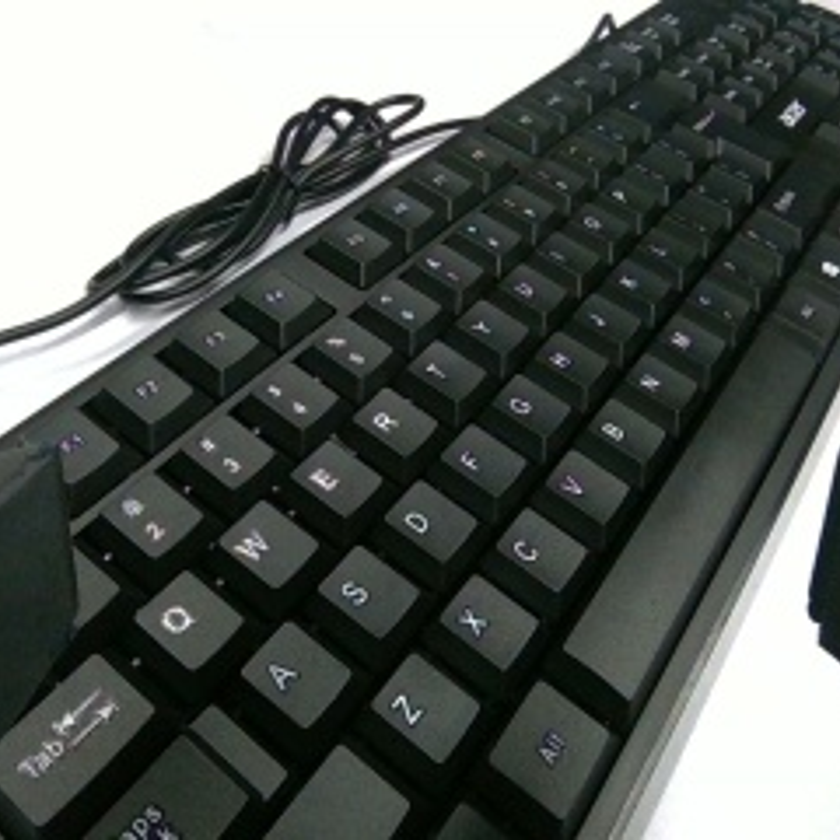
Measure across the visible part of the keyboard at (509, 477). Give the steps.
Actual span ~ 13.0 cm
Edge pixels: (176, 322), (740, 586)
Span in pixels = sqrt((740 - 176)**2 + (586 - 322)**2) = 623 px
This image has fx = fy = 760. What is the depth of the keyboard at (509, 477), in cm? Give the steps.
Distance = focal length * actual span / span in pixels = 760 * 13.0 / 623 = 15.9 cm
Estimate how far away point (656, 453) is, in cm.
16.2
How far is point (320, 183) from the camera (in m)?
0.231
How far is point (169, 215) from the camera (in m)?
0.223
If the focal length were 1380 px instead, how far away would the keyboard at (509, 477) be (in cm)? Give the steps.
Distance = focal length * actual span / span in pixels = 1380 * 13.0 / 623 = 28.8 cm
